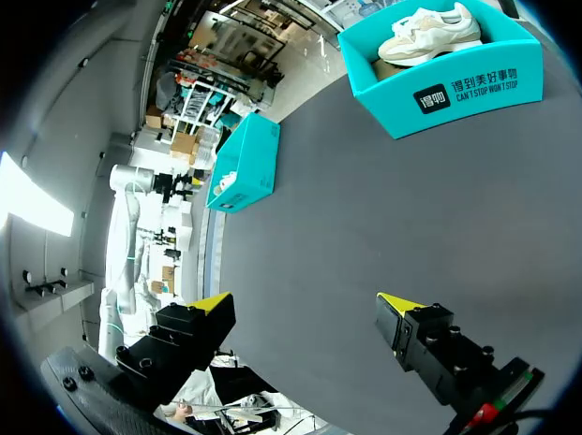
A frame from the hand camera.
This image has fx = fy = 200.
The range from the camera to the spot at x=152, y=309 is 136.4 cm.
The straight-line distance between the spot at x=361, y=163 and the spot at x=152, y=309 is 200.8 cm.
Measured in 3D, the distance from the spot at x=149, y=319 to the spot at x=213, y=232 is 118.5 cm.
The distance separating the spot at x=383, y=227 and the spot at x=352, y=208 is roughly 8.4 cm.
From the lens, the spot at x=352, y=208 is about 38.8 cm away.
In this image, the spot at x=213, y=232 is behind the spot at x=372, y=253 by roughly 101.4 cm.
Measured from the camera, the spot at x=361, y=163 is 39.0 cm away.
